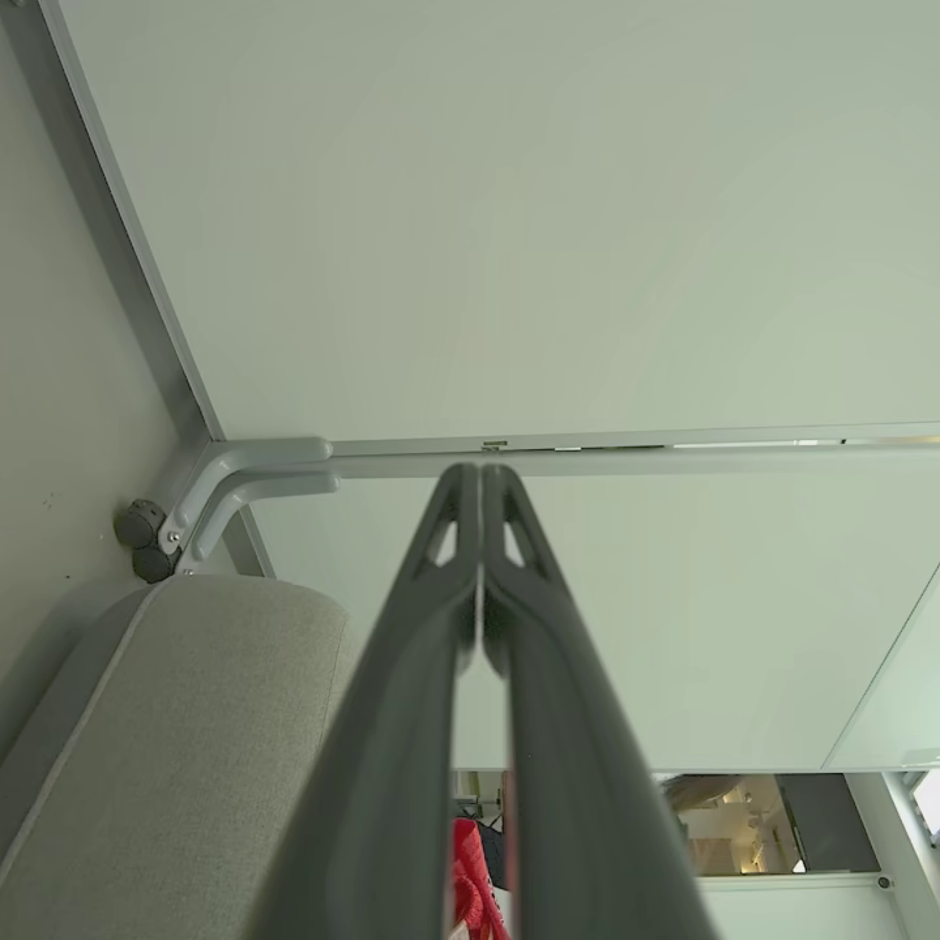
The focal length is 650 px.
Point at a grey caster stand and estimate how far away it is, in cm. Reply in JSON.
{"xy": [172, 537], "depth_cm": 84.4}
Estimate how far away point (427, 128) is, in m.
0.681
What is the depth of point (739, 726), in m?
1.385
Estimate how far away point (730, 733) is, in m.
1.400
